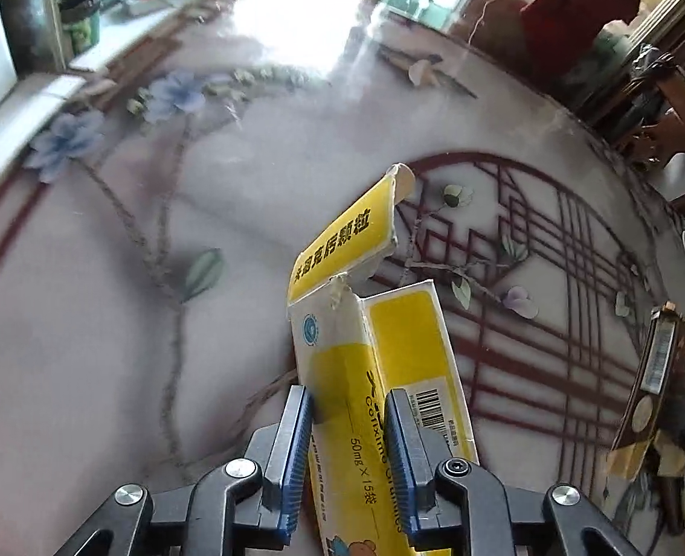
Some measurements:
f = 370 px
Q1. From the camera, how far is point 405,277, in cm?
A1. Around 22.2 centimetres.

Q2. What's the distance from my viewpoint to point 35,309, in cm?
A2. That's 14.7 centimetres.

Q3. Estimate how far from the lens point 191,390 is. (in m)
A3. 0.160 metres, roughly.

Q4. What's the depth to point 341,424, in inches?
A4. Around 4.3 inches.

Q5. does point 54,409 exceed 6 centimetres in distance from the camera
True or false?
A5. True

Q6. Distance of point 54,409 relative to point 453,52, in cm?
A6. Looks like 51.4 centimetres.

